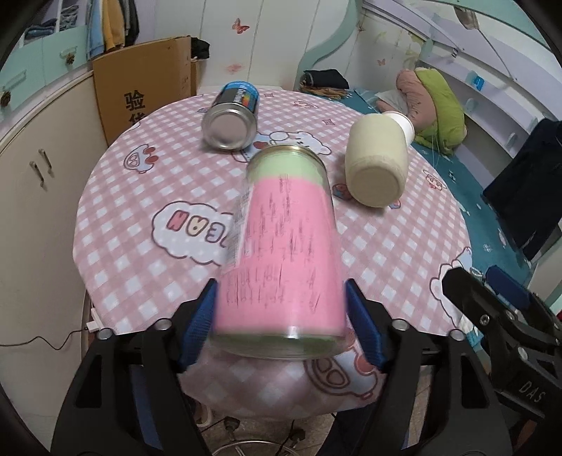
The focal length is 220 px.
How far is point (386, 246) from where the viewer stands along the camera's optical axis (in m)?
0.194

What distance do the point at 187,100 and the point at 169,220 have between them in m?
0.317

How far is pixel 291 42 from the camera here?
117.5 cm

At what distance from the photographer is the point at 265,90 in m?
0.427

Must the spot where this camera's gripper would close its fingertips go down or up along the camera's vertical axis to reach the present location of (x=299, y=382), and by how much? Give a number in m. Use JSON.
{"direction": "down", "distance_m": 0.065}

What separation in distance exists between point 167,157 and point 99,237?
12.8 centimetres

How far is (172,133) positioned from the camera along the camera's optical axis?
10.34 inches

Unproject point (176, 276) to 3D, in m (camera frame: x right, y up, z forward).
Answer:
(-0.078, -0.037, 0.143)

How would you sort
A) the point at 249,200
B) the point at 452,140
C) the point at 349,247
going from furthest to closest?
the point at 452,140 → the point at 349,247 → the point at 249,200

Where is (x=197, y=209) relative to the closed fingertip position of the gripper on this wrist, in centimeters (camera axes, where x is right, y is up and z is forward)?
(-7.6, 5.0, 5.5)

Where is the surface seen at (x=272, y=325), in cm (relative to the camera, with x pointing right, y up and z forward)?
(-0.3, -3.4, 6.9)

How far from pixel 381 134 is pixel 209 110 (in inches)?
7.35

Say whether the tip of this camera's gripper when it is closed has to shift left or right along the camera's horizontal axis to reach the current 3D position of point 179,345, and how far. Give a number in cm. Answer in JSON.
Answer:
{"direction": "left", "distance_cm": 3.5}

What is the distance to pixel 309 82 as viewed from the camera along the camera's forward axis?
1267mm

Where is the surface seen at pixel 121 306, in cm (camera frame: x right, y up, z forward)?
(-11.7, -5.9, 11.6)

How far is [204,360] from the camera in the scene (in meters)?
0.110

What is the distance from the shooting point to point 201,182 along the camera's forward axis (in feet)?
0.678

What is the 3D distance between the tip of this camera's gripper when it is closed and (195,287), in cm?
6.3

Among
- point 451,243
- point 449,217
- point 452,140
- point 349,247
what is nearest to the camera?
point 349,247

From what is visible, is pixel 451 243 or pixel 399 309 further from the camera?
pixel 451 243

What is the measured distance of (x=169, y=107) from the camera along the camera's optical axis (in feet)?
1.056

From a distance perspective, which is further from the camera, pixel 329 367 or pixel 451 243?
pixel 451 243

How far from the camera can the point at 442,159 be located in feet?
3.741

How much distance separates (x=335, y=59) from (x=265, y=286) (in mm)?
1898

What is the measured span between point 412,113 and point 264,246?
5.093 feet

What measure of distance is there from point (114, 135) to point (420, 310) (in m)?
1.282

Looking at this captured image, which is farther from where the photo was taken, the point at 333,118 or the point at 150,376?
the point at 333,118
